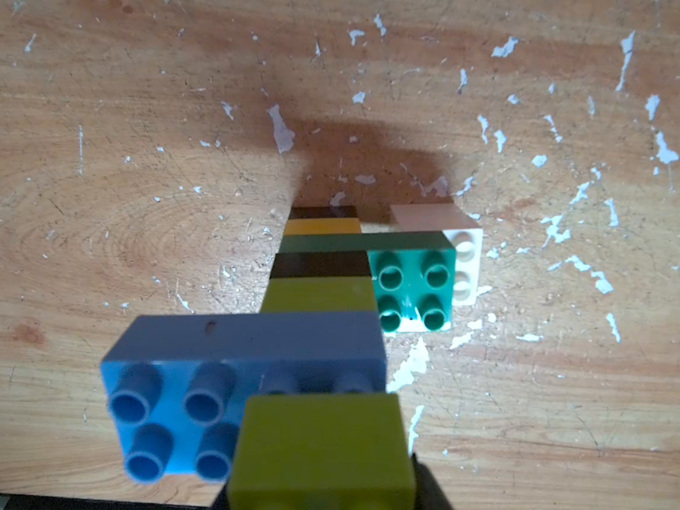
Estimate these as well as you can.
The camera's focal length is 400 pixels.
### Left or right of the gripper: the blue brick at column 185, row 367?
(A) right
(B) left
B

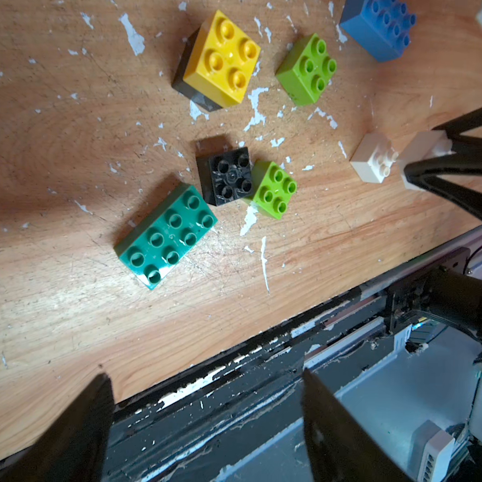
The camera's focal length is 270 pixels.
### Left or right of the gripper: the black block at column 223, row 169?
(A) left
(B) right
B

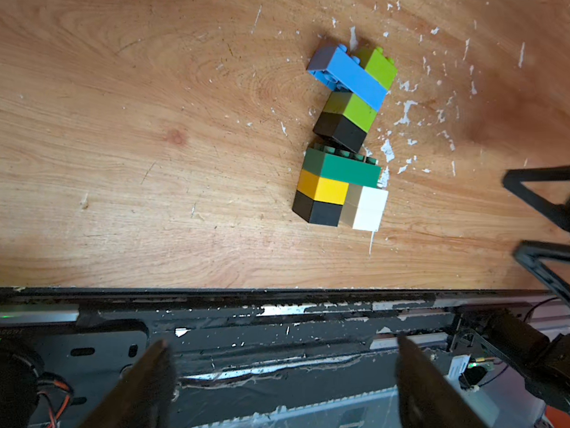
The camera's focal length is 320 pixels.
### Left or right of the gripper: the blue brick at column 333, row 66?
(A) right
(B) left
A

